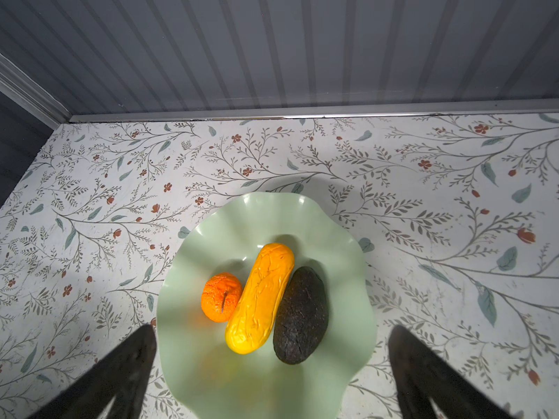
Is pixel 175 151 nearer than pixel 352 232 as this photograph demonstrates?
No

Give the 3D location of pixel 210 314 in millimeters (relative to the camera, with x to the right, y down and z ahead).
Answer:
(-78, 111, 267)

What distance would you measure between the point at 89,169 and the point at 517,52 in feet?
2.38

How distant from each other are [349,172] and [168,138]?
350 millimetres

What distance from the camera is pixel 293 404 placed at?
219 mm

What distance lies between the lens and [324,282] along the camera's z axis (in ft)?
0.90

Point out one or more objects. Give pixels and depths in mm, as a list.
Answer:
- bowl [348,236]: 245 mm

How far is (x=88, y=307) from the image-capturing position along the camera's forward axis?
345mm

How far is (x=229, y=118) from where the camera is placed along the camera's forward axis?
1.463 feet

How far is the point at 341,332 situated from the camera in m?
0.23

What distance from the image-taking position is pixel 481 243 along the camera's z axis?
0.900ft

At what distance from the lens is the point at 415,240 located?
290 millimetres

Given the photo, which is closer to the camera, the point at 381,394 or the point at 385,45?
the point at 381,394

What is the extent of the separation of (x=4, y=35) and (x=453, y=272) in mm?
829

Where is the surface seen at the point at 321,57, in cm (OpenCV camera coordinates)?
(6.4, -21.9, 35.8)

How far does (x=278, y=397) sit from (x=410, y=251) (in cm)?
20.7

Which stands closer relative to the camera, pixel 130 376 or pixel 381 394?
pixel 130 376

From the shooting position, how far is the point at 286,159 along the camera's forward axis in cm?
37.8
